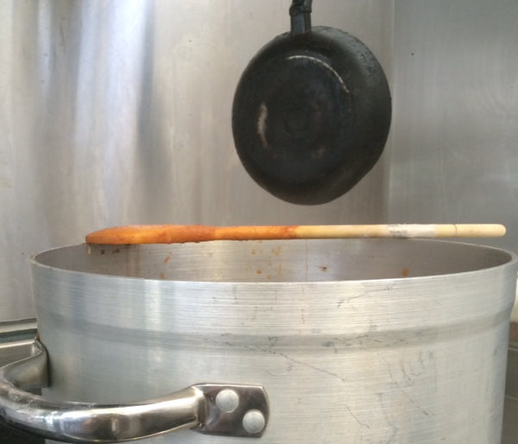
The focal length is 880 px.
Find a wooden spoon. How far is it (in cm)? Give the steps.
Position in the image: (287, 231)
Opposite edges: (86, 237), (504, 227)
Span in pixels = sqrt((504 - 86)^2 + (237 - 227)^2) = 418 px
Actual span ≈ 34.0 cm
Depth = focal length * actual span / span in pixels = 880 * 34.0 / 418 = 71.6 cm
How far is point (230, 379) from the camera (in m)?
0.533
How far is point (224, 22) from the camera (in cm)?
93.6
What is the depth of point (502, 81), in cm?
91.1
